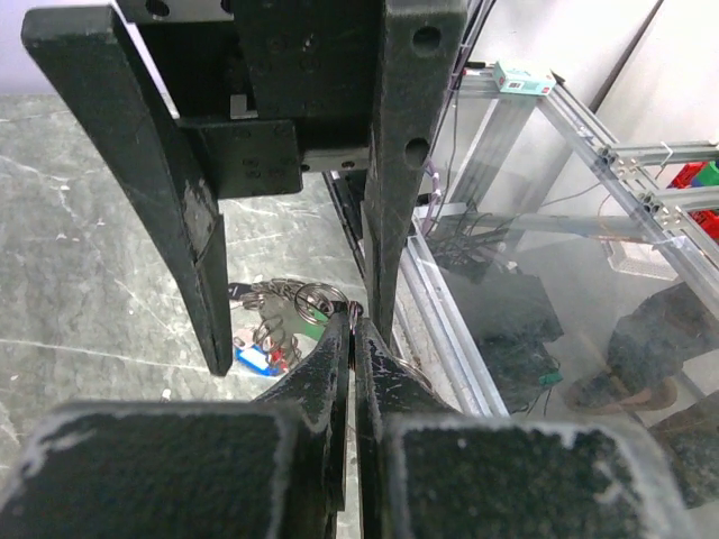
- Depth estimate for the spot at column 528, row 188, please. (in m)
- 0.712 m
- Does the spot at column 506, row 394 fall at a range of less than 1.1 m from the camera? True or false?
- true
